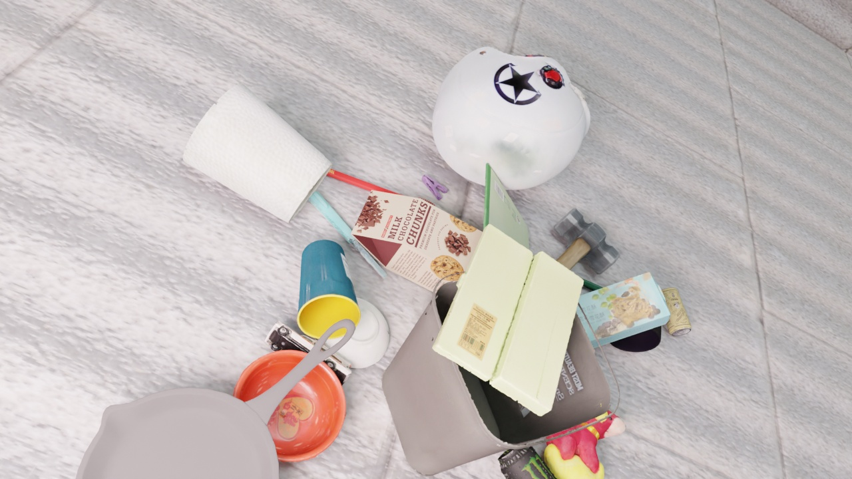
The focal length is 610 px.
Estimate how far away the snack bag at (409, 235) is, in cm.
91.5
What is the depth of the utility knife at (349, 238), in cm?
90.1
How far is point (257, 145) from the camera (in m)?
0.778
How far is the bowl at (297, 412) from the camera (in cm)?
71.0
